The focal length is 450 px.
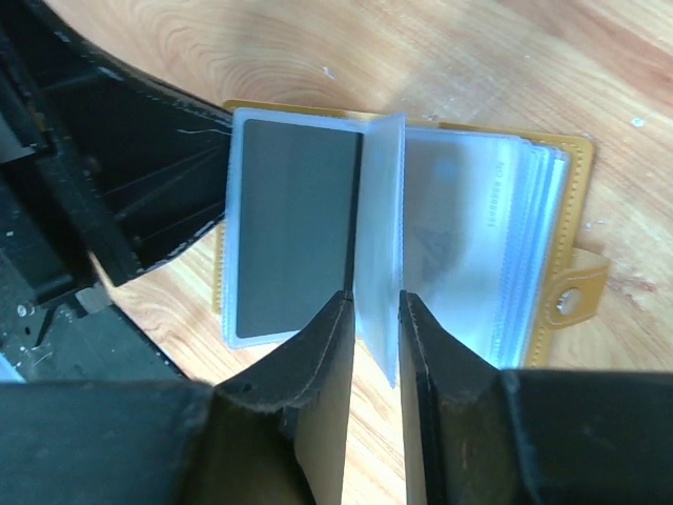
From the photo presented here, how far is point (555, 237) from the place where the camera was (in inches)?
6.59

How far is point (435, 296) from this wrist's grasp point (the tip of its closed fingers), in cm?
4.5

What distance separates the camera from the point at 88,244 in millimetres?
140

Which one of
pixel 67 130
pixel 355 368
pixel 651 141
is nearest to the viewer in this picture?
pixel 67 130

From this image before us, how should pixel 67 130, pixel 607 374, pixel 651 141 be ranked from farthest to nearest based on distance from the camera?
pixel 651 141
pixel 67 130
pixel 607 374

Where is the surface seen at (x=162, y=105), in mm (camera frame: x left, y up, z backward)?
(56, 47, -150)

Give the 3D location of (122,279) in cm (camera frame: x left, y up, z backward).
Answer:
(6.9, -0.9, -15.2)

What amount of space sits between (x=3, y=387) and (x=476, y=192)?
15.5cm

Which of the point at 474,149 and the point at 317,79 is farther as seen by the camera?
the point at 317,79

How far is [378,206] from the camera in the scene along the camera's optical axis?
17.5 centimetres

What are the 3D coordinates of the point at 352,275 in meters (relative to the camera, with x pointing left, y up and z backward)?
(-0.008, -0.010, -0.202)

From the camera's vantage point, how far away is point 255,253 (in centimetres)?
18.4

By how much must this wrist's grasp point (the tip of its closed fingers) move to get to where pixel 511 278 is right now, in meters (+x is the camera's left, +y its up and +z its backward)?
(-0.061, 0.007, -0.021)

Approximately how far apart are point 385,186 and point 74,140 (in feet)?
0.328

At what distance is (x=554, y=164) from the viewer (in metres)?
0.158

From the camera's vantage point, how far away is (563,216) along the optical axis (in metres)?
0.166

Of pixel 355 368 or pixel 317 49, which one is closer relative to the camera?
pixel 317 49

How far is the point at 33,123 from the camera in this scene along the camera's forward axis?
117mm

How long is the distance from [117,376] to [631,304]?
0.306 meters

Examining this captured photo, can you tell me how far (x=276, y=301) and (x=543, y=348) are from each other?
0.372 ft

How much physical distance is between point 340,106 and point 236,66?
0.199 ft

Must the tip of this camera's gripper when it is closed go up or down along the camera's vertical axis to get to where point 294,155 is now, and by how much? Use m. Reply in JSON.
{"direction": "up", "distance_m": 0.056}

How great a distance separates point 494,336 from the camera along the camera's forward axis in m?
0.181

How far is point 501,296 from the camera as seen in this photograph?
0.571 ft

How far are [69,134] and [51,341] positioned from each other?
0.842ft

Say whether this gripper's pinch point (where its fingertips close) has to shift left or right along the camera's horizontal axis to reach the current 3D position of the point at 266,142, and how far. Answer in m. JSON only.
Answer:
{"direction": "left", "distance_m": 0.033}
